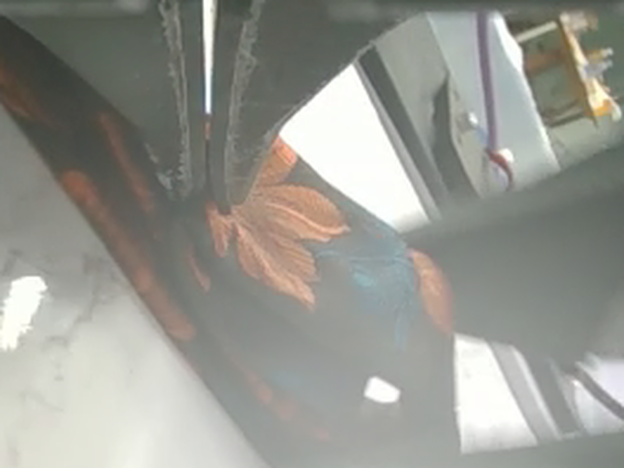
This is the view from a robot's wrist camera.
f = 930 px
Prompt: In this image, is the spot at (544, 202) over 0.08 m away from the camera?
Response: Yes

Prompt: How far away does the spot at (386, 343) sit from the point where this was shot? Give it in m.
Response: 0.163 m

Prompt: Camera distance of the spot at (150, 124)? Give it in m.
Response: 0.106 m

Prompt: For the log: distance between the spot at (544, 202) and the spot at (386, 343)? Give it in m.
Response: 0.038 m

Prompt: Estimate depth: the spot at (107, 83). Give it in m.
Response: 0.094 m

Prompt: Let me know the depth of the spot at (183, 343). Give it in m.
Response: 0.150 m

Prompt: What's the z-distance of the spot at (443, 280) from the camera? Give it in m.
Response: 0.177 m

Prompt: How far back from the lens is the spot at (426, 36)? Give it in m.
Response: 0.469 m

